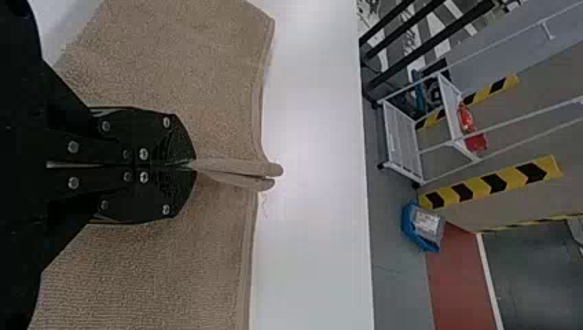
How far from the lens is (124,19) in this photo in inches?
11.35

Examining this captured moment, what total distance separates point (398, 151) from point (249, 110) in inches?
73.29

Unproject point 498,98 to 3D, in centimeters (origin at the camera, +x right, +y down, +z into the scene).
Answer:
(132.4, -42.8, 193.5)

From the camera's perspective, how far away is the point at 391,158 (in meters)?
1.956

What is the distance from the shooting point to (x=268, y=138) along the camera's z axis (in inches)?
14.01

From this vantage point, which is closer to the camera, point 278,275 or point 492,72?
point 278,275

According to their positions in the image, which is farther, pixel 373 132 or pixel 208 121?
pixel 373 132

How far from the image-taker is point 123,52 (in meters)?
0.277

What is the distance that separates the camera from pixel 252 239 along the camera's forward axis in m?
0.291

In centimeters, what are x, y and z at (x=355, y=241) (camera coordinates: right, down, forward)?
(7.6, 9.9, 38.1)

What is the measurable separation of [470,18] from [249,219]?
2.023 meters

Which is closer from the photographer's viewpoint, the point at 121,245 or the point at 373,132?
the point at 121,245

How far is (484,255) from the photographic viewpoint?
248.2 cm

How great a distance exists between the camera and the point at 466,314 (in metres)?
1.984

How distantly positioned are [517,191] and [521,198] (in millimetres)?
126

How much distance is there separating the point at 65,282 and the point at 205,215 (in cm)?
10.8

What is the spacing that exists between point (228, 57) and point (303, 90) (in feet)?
0.389

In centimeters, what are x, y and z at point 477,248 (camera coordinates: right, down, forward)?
(149.8, 69.6, 243.9)

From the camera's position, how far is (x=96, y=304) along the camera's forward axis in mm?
201

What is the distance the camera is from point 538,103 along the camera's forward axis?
1.735 metres

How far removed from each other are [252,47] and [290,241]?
9.84 inches

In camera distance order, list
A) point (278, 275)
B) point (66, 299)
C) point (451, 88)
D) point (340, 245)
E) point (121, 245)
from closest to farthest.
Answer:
point (66, 299) → point (121, 245) → point (278, 275) → point (340, 245) → point (451, 88)

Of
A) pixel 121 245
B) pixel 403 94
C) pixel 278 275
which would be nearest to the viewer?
pixel 121 245
